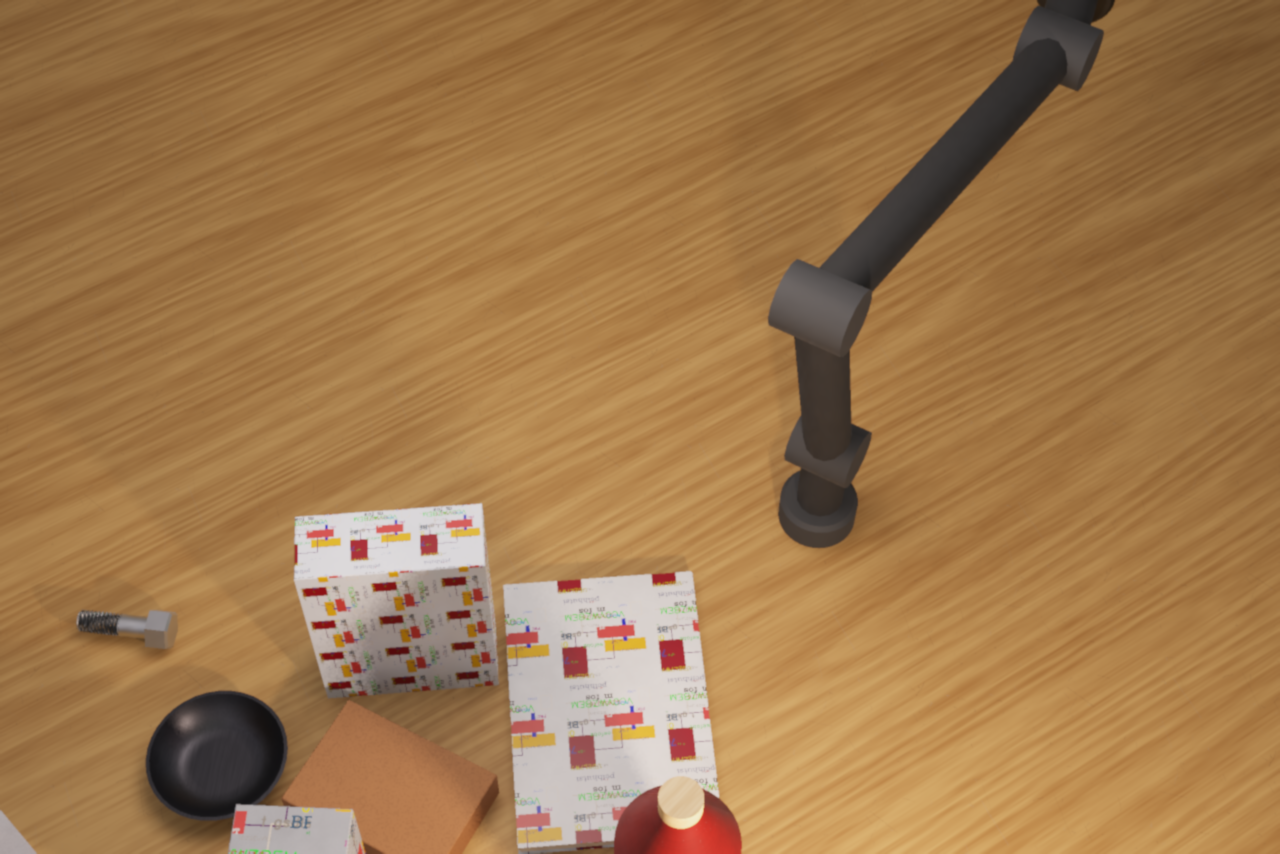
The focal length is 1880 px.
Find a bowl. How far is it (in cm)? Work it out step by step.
Position in the image: (216, 755)
Opposite edges: (151, 788), (280, 721)
Span in pixels = √((280 − 151)² + (788 − 721)²) = 145 px
Physical span ≈ 11.5 cm
Depth = focal length × physical span / span in pixels = 1880 × 11.5 / 145 = 149.1 cm
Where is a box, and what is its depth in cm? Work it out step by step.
Position in the image: (398, 599)
Opposite edges: (302, 608), (491, 593)
Span in pixels = √((491 − 302)² + (608 − 593)²) = 190 px
Physical span ≈ 14.7 cm
Depth = focal length × physical span / span in pixels = 1880 × 14.7 / 190 = 145.5 cm
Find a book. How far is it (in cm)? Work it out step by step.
Position in the image: (602, 702)
Opposite edges: (511, 719), (707, 705)
Span in pixels = √((707 − 511)² + (719 − 705)²) = 196 px
Physical span ≈ 16.5 cm
Depth = focal length × physical span / span in pixels = 1880 × 16.5 / 196 = 158.3 cm
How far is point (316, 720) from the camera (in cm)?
159.3
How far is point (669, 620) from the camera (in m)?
1.634
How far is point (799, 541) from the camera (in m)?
1.687
